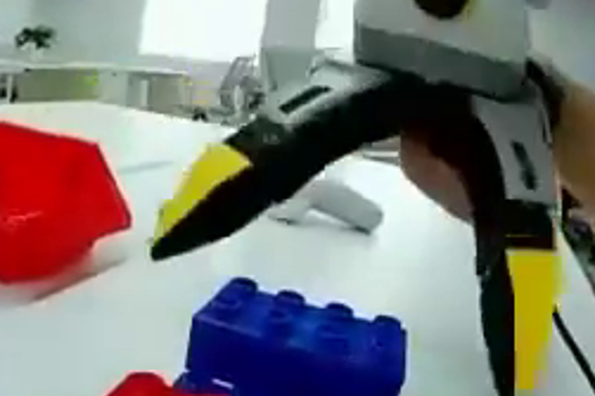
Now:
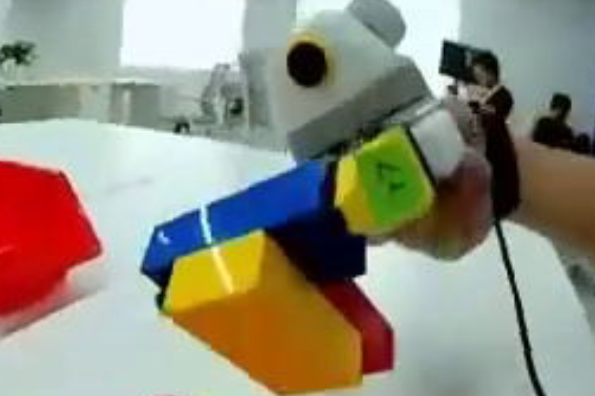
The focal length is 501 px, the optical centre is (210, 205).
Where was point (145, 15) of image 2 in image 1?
[167, 6]
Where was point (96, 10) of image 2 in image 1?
out of view
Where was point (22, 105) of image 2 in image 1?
[40, 87]
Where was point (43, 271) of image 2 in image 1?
[72, 240]
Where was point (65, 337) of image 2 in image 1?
[92, 307]
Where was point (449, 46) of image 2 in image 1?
hidden
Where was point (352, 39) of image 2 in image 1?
moved
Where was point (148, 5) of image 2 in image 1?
out of view
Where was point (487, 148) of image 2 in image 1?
moved
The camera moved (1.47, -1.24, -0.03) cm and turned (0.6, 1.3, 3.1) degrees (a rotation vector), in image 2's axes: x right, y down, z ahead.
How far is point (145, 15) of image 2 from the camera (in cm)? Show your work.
In image 1: (167, 6)
Lens distortion: too large to triangulate
Depth by eye ≈ 533.2 cm
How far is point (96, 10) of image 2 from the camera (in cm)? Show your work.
In image 1: out of view, so can't triangulate
Depth by eye ≈ 539.7 cm
